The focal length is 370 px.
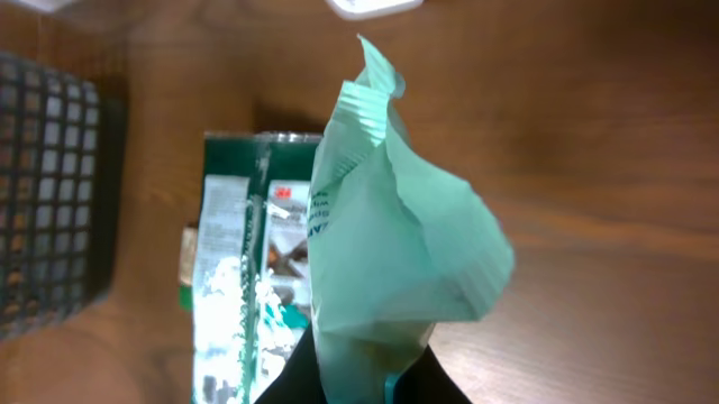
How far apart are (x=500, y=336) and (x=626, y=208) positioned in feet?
0.407

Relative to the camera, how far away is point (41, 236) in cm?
46.7

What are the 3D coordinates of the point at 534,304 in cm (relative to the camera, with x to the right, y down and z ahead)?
(12.9, 7.6, 26.2)

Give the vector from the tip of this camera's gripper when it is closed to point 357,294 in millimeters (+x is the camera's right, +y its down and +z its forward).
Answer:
(0, -16, -23)

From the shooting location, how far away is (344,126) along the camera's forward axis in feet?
0.317

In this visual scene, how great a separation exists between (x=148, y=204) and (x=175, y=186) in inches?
2.68

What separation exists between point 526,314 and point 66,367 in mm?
750

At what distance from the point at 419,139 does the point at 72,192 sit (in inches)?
18.89

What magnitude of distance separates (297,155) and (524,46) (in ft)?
0.670

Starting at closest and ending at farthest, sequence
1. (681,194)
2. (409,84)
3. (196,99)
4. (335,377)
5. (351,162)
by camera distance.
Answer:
(335,377)
(351,162)
(681,194)
(409,84)
(196,99)

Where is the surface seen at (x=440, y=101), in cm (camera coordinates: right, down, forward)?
(7.1, -8.3, 30.5)

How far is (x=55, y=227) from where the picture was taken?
1.573 ft

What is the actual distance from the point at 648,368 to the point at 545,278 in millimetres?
77

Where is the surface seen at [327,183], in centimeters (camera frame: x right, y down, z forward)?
(-0.8, -0.4, 9.5)

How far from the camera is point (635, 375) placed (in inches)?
9.07

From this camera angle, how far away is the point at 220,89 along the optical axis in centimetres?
45.0

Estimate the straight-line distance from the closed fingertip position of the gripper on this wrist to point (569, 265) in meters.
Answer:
0.216

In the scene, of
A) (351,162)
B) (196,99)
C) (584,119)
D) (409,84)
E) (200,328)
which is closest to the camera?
(351,162)

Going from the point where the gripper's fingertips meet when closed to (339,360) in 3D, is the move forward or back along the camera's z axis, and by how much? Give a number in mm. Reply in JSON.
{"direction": "back", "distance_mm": 27}

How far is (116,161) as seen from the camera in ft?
1.788

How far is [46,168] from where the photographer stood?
463 millimetres

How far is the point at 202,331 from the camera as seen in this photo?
35.1 cm

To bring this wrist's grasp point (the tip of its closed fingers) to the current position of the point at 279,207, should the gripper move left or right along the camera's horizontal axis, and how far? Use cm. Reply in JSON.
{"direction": "left", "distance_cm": 6.9}

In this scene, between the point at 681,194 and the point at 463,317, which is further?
the point at 681,194

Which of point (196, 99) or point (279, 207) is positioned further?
point (196, 99)

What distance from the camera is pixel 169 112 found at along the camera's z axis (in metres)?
0.503

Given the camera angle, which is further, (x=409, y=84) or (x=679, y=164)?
(x=409, y=84)
